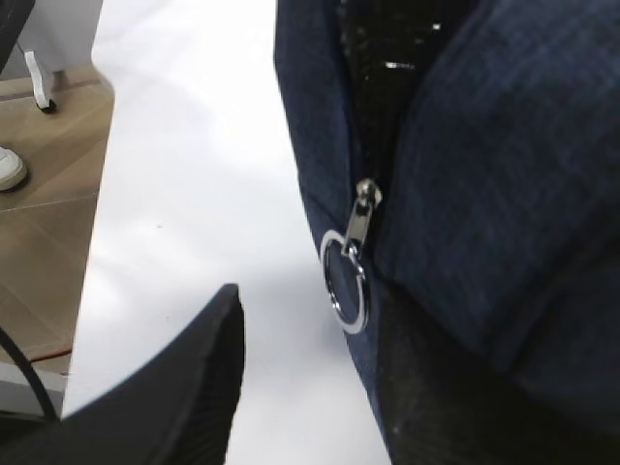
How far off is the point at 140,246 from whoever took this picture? 25.2cm
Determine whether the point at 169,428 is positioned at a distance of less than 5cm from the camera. no
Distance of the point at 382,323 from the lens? 10.8cm
